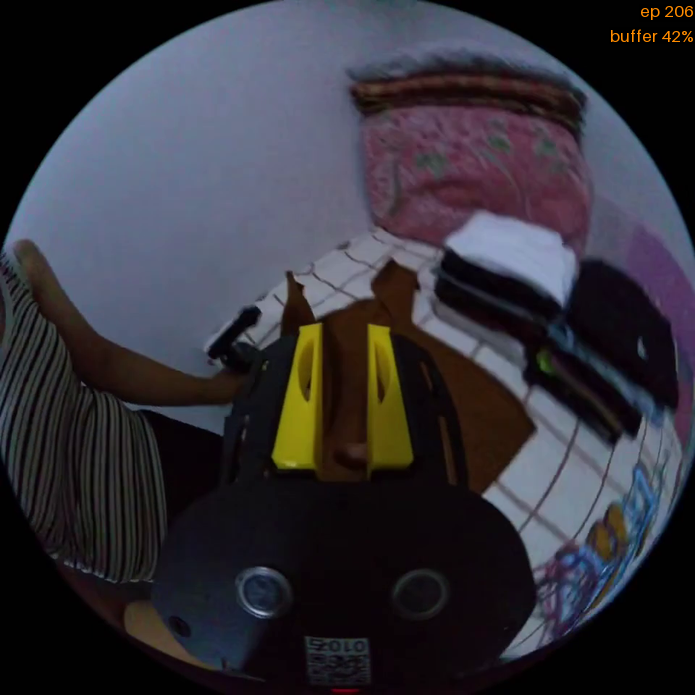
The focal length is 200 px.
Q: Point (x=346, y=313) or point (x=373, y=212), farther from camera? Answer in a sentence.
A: I think point (x=373, y=212).
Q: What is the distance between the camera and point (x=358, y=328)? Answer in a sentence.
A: It's 68.3 cm away.
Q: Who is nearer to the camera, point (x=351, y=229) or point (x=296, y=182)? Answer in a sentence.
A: Point (x=296, y=182) is closer to the camera.
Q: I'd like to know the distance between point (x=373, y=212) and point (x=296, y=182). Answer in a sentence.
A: I get 48.7 cm.
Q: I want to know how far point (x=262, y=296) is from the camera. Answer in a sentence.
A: It's 90.7 cm away.
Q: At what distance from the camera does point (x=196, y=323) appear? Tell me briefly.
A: Around 77.1 cm.
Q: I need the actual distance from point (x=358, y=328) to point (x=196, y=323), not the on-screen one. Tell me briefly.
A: 74.4 cm or so.
